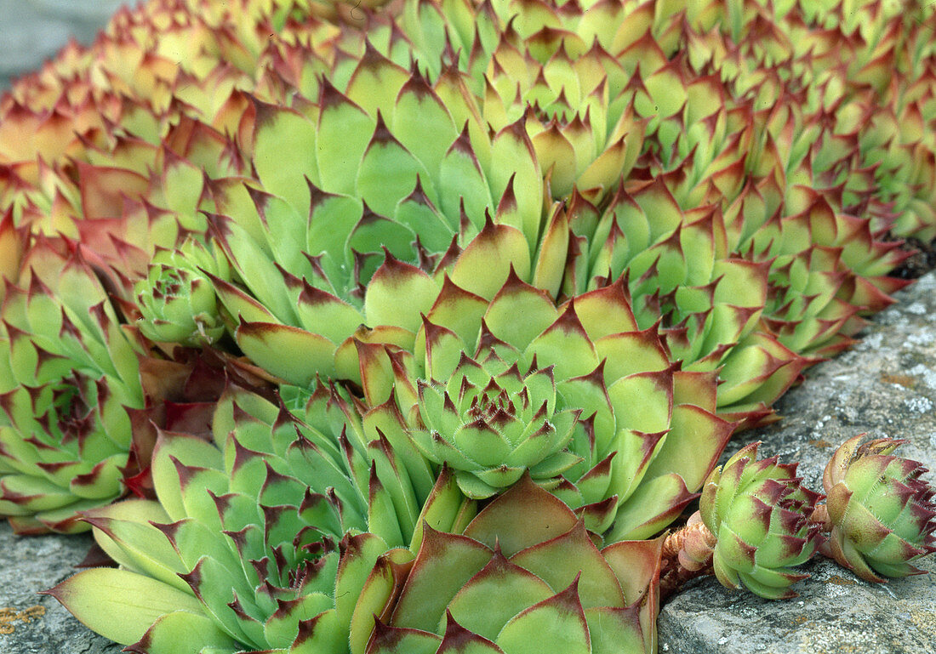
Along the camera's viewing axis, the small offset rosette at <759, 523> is 8.9 in out.
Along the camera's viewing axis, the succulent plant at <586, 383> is 9.8 in out.
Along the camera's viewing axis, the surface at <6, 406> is 11.6 in out.
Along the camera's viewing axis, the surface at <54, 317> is 11.9 in out.
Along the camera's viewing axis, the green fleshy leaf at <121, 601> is 9.8 in out.
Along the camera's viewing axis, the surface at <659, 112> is 12.9 in out.
